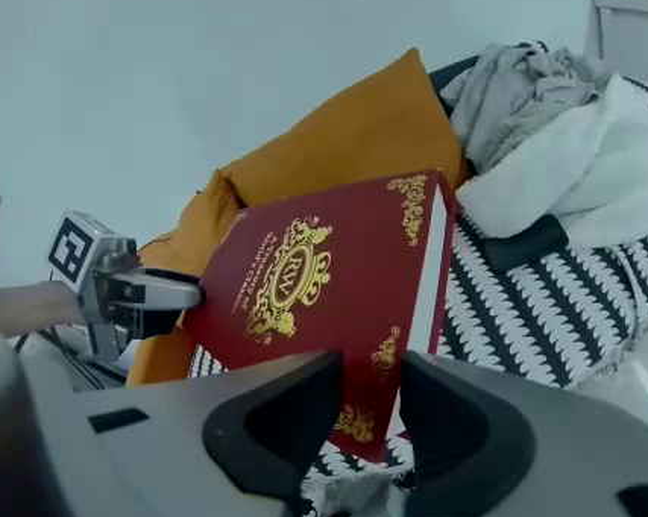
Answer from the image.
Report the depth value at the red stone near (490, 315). I can't spot any red stone.
